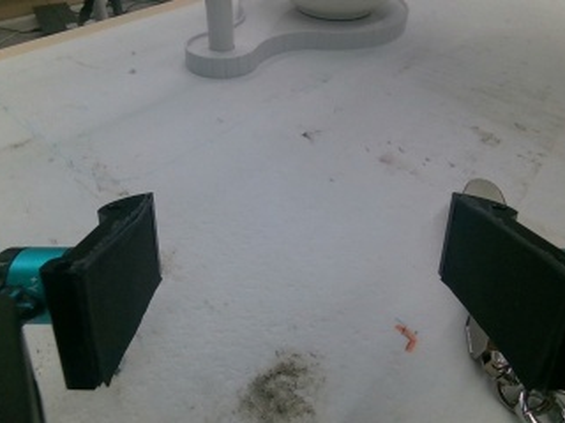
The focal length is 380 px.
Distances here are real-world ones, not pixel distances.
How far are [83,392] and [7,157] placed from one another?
0.157m

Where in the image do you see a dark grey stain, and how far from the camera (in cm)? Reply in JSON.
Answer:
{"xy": [281, 392], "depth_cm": 13.2}

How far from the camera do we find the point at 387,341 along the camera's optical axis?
14.9 cm

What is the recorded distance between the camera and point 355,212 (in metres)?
0.197

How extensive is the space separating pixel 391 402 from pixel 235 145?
0.160 meters

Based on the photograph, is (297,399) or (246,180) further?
(246,180)

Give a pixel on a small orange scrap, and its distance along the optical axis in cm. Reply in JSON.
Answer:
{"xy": [406, 335], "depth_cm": 15.1}

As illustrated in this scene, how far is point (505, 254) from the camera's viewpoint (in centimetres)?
8.4

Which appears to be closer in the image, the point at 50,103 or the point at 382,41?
the point at 50,103

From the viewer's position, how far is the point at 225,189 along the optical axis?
0.203 m

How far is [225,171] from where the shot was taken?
21.4 cm

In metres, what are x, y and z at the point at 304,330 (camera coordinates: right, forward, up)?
(0.008, 0.150, -0.046)

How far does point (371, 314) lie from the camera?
157mm

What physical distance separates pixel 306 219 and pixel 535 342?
0.404ft

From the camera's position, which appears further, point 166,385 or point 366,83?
point 366,83

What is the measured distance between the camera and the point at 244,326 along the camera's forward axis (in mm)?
149

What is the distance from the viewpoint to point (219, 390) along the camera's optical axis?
131 mm

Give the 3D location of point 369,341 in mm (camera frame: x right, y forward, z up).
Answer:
(33, 148, -50)

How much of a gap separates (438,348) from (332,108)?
17.5 cm

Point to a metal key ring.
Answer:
(511, 388)
